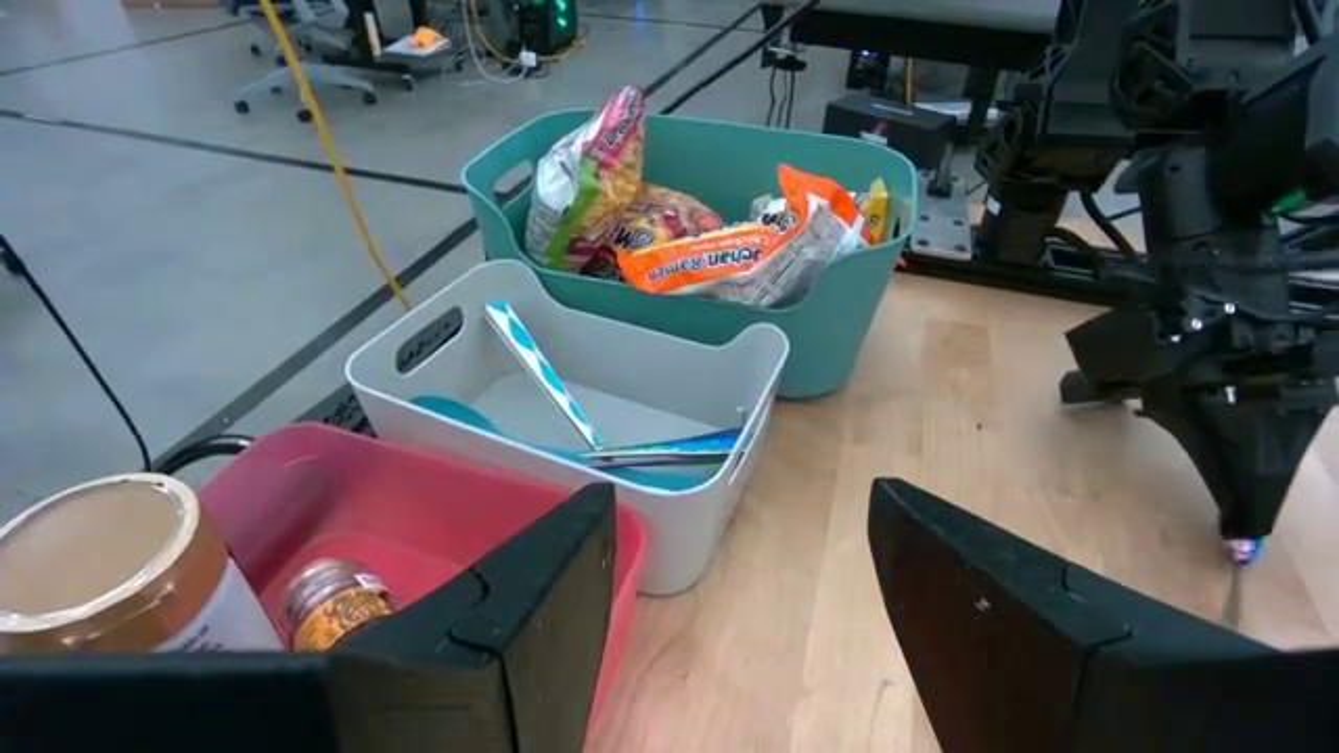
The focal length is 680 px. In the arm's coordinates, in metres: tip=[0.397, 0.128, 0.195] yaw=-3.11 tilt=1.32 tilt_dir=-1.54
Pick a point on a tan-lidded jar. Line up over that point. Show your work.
Tan-lidded jar: pixel (122, 582)
Where the gripper would land: below the image
Error right in the image ≈ -0.166 m
Error up in the image ≈ 0.044 m
Image right, in the arm's axes = (cos(yaw), sin(yaw)) = (cos(-3.11), sin(-3.11)) = (-1.000, -0.032)
Image up, in the arm's axes = (-sin(yaw), cos(yaw)) = (0.032, -1.000)
Move = error right * image right + error up * image up = -0.166 * (-1.000, -0.032) + 0.044 * (0.032, -1.000) = (0.167, -0.039) m
Goal = tip + move = (0.397, 0.128) + (0.167, -0.039) = (0.564, 0.089) m
Distance to move = sqrt(0.167^2 + (-0.039)^2) = 0.171 m
Lined up already (within 0.02 m)? 0.171 >= 0.02, so no
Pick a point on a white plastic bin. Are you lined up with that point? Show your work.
White plastic bin: pixel (662, 388)
Where the gripper would land: below the image
Error right in the image ≈ -0.016 m
Error up in the image ≈ 0.257 m
Image right, in the arm's axes = (cos(yaw), sin(yaw)) = (cos(-3.11), sin(-3.11)) = (-1.000, -0.032)
Image up, in the arm's axes = (-sin(yaw), cos(yaw)) = (0.032, -1.000)
Move = error right * image right + error up * image up = -0.016 * (-1.000, -0.032) + 0.257 * (0.032, -1.000) = (0.024, -0.256) m
Goal = tip + move = (0.397, 0.128) + (0.024, -0.256) = (0.421, -0.128) m
Distance to move = sqrt(0.024^2 + (-0.256)^2) = 0.257 m
Lined up (within 0.02 m)? 0.257 >= 0.02, so no
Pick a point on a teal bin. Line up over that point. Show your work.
Teal bin: pixel (714, 160)
Where the gripper would land: below the image
Error right in the image ≈ 0.019 m
Error up in the image ≈ 0.436 m
Image right, in the arm's axes = (cos(yaw), sin(yaw)) = (cos(-3.11), sin(-3.11)) = (-1.000, -0.032)
Image up, in the arm's axes = (-sin(yaw), cos(yaw)) = (0.032, -1.000)
Move = error right * image right + error up * image up = 0.019 * (-1.000, -0.032) + 0.436 * (0.032, -1.000) = (-0.005, -0.437) m
Goal = tip + move = (0.397, 0.128) + (-0.005, -0.437) = (0.392, -0.309) m
Distance to move = sqrt((-0.005)^2 + (-0.437)^2) = 0.437 m
Lined up already (within 0.02 m)? 0.437 >= 0.02, so no
